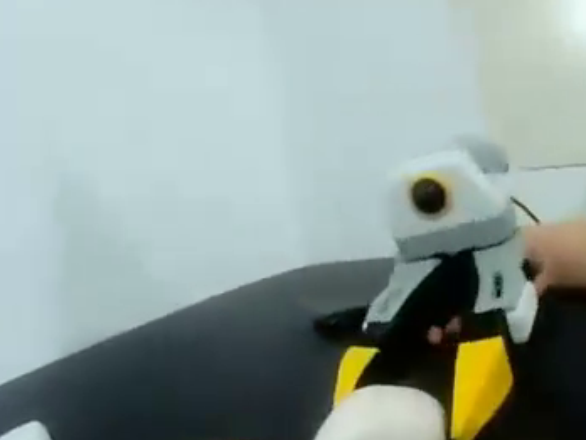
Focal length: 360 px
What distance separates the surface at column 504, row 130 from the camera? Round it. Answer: 61 cm.
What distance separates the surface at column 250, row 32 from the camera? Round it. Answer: 88 cm.
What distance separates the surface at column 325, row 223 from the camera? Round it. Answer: 91 cm.
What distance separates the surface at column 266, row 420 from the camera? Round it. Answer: 18 cm.
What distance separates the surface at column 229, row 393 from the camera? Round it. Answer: 23 cm.
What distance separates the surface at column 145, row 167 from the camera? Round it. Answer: 65 cm.
